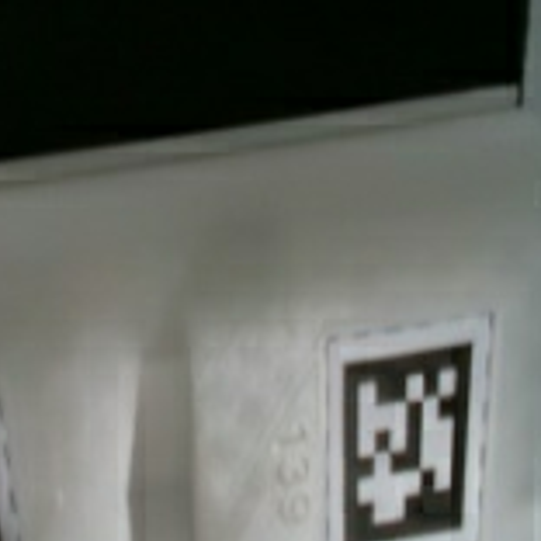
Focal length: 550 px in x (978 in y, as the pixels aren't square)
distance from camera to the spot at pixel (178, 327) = 8.0 cm
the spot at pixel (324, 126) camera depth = 8.4 cm
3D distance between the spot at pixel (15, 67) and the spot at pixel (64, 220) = 1.7 cm
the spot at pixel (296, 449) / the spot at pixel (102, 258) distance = 3.4 cm
